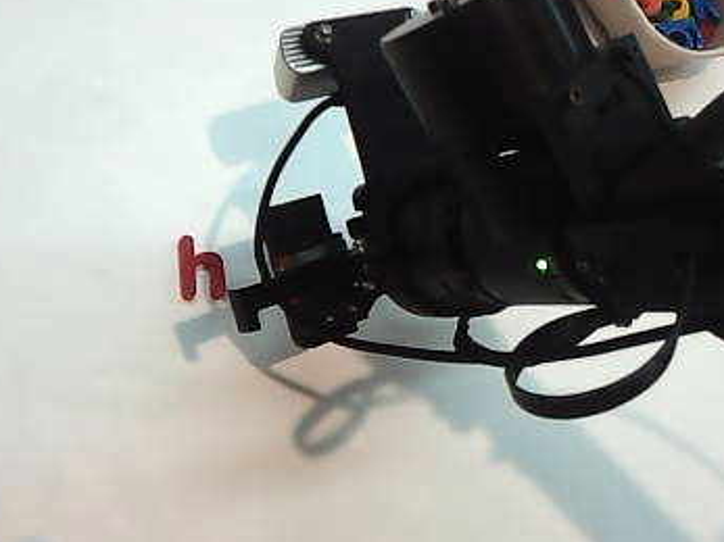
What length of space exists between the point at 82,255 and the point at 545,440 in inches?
9.74

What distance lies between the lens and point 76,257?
0.456 metres

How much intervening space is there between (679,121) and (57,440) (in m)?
0.294

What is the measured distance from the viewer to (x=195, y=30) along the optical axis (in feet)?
1.687

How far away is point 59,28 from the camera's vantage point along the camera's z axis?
492mm

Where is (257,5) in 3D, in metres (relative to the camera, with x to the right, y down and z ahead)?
(-0.058, -0.148, 0.531)

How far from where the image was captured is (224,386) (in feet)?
1.491

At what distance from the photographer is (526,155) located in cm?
27.9

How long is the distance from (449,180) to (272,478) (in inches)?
7.03

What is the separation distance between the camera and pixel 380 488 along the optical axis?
0.459 m

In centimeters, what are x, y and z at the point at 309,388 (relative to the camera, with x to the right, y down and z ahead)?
(-2.5, 5.7, 46.6)

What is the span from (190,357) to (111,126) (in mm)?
124

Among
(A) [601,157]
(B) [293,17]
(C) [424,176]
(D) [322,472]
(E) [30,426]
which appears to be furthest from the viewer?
(B) [293,17]

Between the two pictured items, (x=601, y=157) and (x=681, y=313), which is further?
(x=601, y=157)

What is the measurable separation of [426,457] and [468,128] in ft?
0.769

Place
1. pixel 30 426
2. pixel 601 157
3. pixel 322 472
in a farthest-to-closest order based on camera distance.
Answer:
pixel 322 472 > pixel 30 426 > pixel 601 157

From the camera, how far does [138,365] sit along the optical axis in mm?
447

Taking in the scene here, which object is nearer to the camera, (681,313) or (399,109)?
(681,313)

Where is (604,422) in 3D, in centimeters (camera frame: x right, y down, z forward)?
(13.1, 8.2, 50.5)

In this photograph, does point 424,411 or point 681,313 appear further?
point 424,411

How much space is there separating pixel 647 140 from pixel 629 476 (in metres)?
0.273

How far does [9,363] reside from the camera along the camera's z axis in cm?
43.3

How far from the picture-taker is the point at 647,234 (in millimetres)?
250
